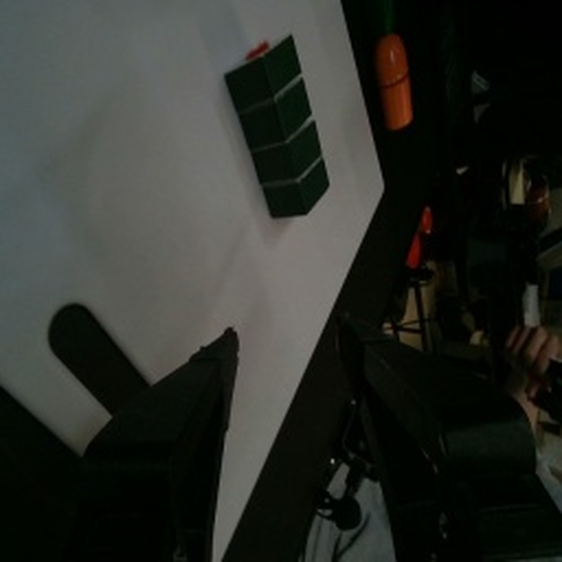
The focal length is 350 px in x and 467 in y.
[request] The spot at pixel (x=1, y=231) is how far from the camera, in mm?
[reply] Looks like 140 mm.
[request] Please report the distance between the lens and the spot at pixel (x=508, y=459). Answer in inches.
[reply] About 2.8 in.
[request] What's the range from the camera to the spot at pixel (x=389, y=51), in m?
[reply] The spot at pixel (x=389, y=51) sits about 0.345 m away.
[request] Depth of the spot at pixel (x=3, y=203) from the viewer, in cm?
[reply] I'd estimate 13.9 cm.
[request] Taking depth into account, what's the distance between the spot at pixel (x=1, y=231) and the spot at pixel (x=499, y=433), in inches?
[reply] roughly 7.1 in
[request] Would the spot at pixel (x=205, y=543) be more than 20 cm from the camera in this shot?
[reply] nope
